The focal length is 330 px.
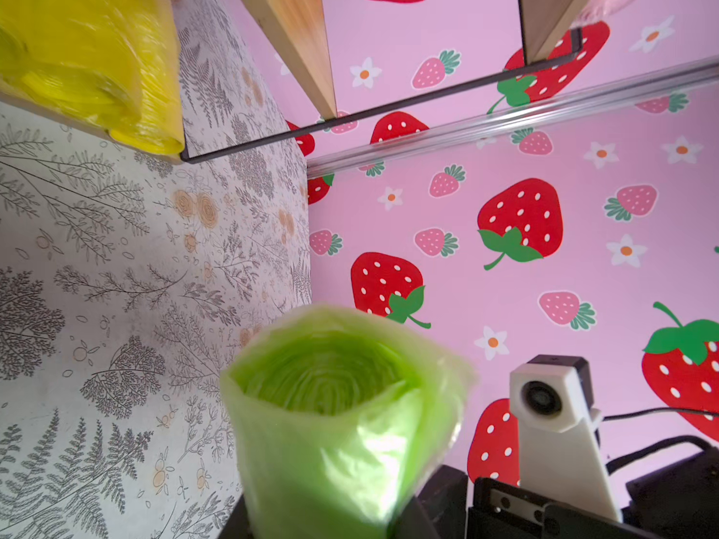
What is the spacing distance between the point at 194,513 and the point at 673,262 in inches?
33.25

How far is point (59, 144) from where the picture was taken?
0.211 metres

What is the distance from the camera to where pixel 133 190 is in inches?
10.52

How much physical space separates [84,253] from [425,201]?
68.1 centimetres

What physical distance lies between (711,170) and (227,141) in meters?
0.884

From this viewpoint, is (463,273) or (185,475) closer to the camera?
(185,475)

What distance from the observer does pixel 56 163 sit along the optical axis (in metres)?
0.207

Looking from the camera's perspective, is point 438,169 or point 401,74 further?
point 438,169

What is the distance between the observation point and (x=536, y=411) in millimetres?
206

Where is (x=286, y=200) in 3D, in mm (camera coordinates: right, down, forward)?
(-145, -124, 628)

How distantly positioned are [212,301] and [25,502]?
0.212m

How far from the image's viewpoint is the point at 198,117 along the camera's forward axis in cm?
38.0

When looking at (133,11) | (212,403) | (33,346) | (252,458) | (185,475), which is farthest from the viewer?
(212,403)

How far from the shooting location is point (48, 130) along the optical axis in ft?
0.672

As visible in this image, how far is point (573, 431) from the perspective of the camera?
0.650ft

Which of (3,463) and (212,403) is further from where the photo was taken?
(212,403)

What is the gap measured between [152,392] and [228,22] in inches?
20.17

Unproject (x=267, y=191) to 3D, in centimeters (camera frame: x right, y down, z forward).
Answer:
(-15.8, -12.2, 54.2)

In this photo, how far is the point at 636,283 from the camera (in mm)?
651

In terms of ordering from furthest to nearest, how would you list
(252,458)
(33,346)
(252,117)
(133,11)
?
(252,117), (133,11), (33,346), (252,458)

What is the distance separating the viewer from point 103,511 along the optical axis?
197mm

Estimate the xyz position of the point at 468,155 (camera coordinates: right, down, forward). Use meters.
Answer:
(0.252, -0.249, 0.801)

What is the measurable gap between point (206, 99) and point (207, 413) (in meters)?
0.351
